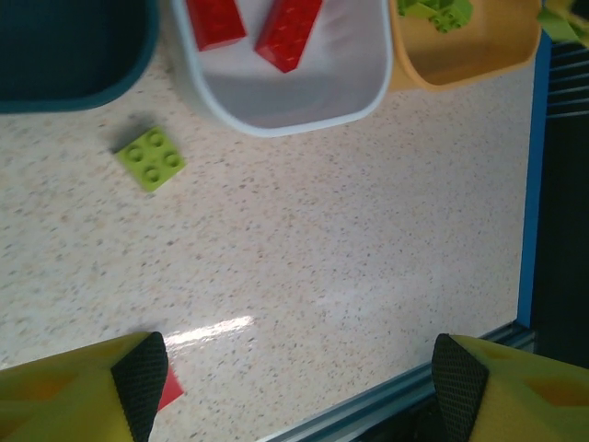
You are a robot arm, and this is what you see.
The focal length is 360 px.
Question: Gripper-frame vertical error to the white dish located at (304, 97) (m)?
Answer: Move the gripper 0.028 m up.

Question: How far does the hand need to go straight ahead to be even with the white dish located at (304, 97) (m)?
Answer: Something like 0.254 m.

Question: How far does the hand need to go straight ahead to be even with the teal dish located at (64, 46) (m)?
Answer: Something like 0.164 m.

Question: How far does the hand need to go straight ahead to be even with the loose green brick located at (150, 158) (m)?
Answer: Something like 0.153 m.

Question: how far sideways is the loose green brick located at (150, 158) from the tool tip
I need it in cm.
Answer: 9.6 cm left, more or less.

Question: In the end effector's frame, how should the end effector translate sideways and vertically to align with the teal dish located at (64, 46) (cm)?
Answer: The gripper should go 14.0 cm left and 6.9 cm up.

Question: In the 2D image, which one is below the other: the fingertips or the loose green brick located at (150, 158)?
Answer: The fingertips appear below the loose green brick located at (150, 158) in the 2D image.

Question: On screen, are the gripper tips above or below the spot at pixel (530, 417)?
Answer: The gripper tips appear above the spot at pixel (530, 417) in the photo.

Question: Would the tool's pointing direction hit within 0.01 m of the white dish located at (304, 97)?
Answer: No

